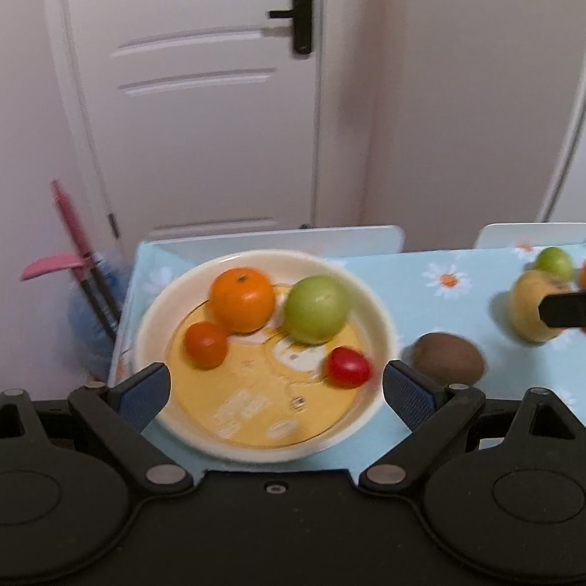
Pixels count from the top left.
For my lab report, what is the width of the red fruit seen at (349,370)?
33 millimetres.
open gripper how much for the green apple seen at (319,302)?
49 millimetres.
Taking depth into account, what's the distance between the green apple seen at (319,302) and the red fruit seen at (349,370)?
55 millimetres.
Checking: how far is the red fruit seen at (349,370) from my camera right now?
262 millimetres.
